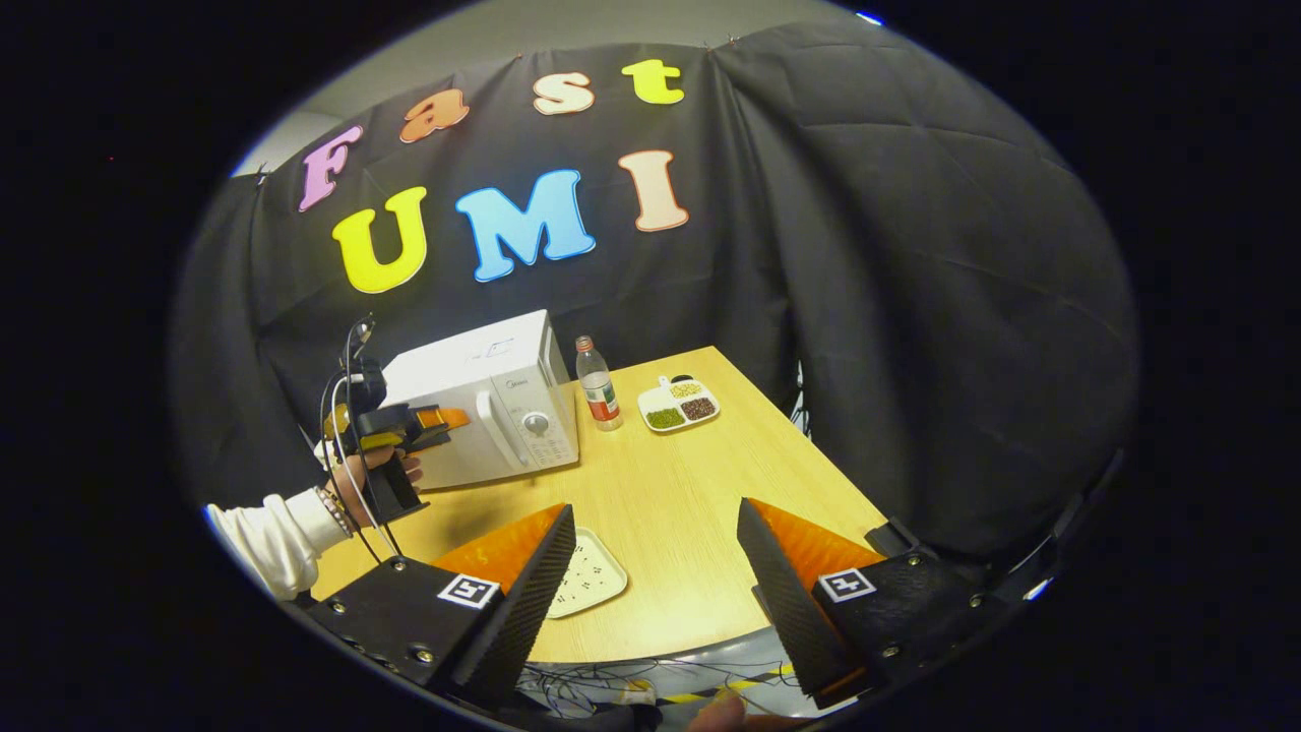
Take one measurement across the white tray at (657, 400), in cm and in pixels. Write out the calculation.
Real size ≈ 15.5 cm
Edge pixels: (640, 411), (709, 391)
Apparent size = √((709 − 640)² + (411 − 391)²) = 72 px
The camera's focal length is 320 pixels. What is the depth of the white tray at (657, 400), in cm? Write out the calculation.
Depth = focal length × real size ÷ apparent size = 320 × 15.5 ÷ 72 = 68.9 cm
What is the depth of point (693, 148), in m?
0.72
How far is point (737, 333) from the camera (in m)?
0.96
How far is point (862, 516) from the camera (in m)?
0.36
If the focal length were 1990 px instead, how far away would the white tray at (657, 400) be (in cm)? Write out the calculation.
Depth = focal length × real size ÷ apparent size = 1990 × 15.5 ÷ 72 = 428.4 cm
